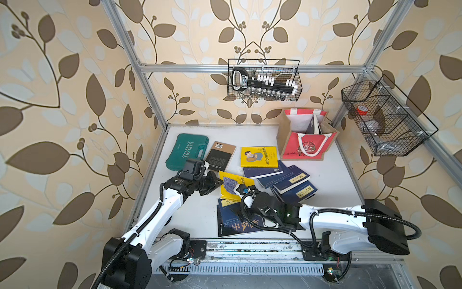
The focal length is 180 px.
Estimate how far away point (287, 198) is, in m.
0.864
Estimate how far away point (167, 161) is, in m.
0.990
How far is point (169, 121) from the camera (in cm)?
125.1
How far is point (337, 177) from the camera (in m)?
0.975
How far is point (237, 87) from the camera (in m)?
0.918
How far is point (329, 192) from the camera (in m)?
0.899
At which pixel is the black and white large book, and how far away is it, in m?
(315, 128), 0.923 m
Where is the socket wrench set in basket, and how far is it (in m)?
(260, 87), 0.877 m
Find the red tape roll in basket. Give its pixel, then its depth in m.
(362, 110), 0.815 m
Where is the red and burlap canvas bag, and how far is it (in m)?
(305, 134), 0.862 m
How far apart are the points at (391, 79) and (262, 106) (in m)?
0.632
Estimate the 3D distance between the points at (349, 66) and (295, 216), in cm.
83.8
